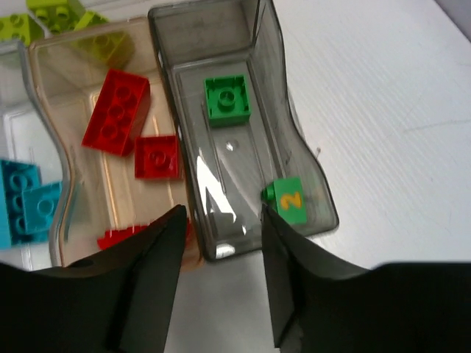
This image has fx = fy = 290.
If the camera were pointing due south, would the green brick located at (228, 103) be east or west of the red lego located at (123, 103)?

West.

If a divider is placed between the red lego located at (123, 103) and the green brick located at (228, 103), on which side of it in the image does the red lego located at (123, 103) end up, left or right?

Left.

